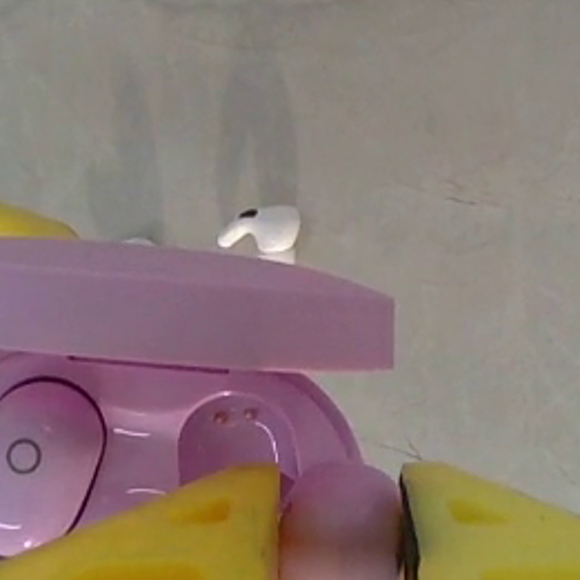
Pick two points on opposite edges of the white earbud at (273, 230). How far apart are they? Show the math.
Actual span ≈ 2.2 cm
Endpoints: (232, 221), (297, 236)
Apparent span = √((297 − 232)² + (236 − 221)²) = 67 px
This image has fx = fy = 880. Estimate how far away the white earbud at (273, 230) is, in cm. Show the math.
Depth = focal length × actual span ÷ apparent span = 880 × 2.2 ÷ 67 = 28.9 cm
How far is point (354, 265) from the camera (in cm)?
28.7
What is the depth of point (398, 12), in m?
0.292
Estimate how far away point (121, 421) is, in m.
0.112
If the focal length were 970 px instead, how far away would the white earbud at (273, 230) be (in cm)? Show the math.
Depth = focal length × actual span ÷ apparent span = 970 × 2.2 ÷ 67 = 31.9 cm
